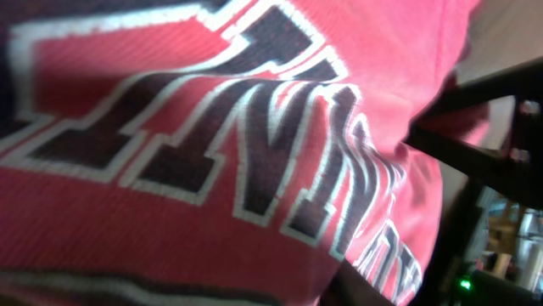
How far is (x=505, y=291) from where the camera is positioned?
258 mm

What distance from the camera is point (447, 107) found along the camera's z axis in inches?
5.76

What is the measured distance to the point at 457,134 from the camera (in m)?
0.16

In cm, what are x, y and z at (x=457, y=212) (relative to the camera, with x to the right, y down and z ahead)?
(22.0, 7.1, 32.7)

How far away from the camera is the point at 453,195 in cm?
32.3

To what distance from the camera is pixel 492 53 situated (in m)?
0.34

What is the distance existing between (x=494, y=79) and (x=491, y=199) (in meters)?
0.27

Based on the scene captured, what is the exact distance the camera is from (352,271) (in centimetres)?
7.2

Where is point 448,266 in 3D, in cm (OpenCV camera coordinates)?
(18.8, 12.1, 29.3)

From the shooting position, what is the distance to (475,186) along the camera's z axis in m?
0.34

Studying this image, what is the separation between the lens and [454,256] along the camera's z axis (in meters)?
0.30

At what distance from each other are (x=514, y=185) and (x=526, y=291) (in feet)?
0.69

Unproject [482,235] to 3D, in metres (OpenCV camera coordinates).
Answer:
(0.237, 0.093, 0.309)

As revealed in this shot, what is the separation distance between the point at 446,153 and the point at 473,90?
34mm

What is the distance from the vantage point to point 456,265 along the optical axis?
0.29 meters
